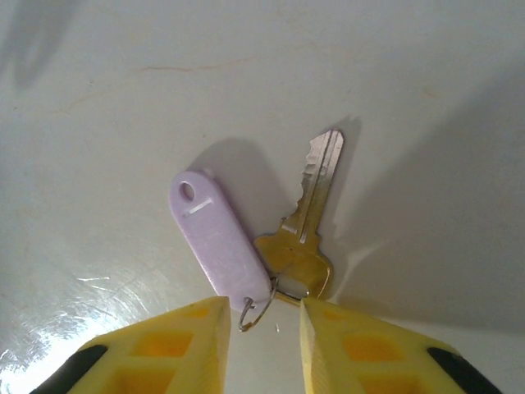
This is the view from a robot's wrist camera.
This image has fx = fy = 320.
Q: Copying the photo's arrangement of the lilac tag at (217, 242) and the brass key at (316, 204) onto a shelf, which side would the lilac tag at (217, 242) occupy, right or left?
A: left
Q: If the arm slides the lilac tag at (217, 242) to the left in the image, does that move it away from or toward the brass key at (316, 204)?
A: away from
